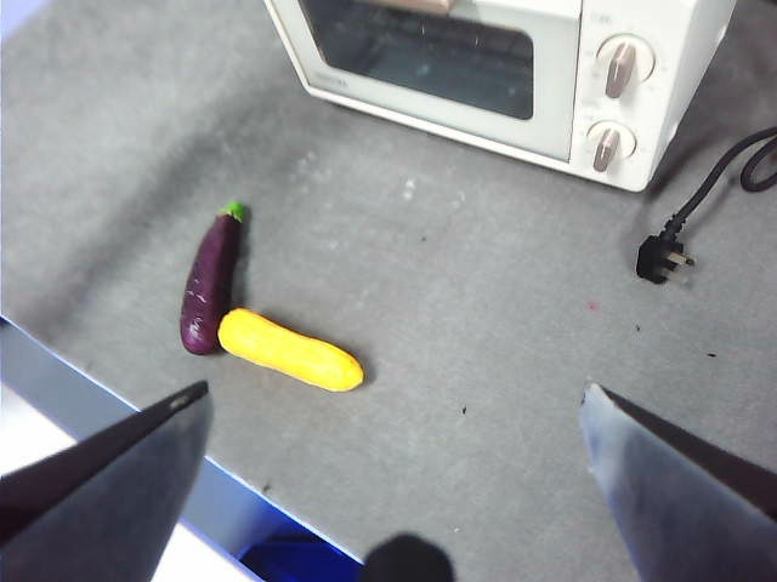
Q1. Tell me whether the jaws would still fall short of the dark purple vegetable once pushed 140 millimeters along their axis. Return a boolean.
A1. True

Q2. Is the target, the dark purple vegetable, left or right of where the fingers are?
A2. Left

